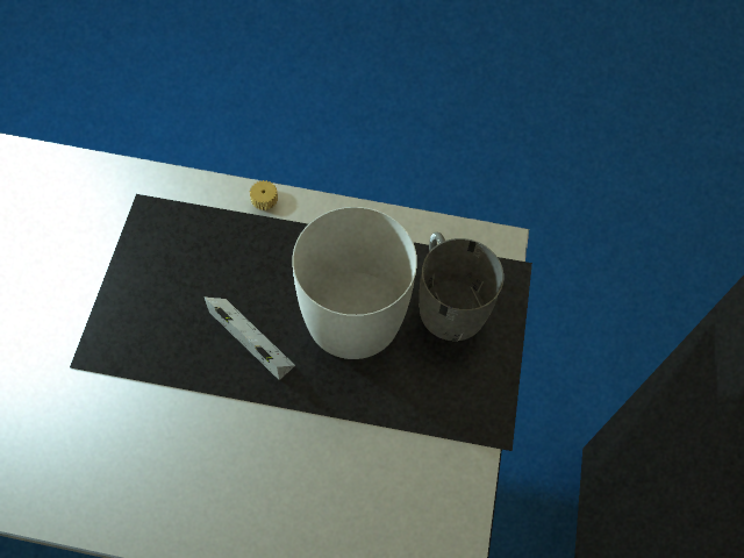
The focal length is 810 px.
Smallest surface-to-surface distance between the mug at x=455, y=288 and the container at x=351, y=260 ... 0.4 inches
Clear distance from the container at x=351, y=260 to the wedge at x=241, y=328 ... 1.5 inches
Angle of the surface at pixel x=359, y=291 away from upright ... 90°
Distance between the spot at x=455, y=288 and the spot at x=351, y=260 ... 5.5 inches
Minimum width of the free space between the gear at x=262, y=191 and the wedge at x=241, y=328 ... 5.5 inches
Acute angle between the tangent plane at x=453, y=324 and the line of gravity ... 2°
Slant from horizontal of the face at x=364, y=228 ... 89°
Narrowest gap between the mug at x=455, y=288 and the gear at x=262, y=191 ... 8.7 inches
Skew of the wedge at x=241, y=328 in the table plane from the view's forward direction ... 49°
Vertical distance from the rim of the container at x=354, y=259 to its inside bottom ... 5.5 inches
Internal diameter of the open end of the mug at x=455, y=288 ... 3.7 inches
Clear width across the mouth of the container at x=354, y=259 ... 5.3 inches
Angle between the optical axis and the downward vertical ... 28°
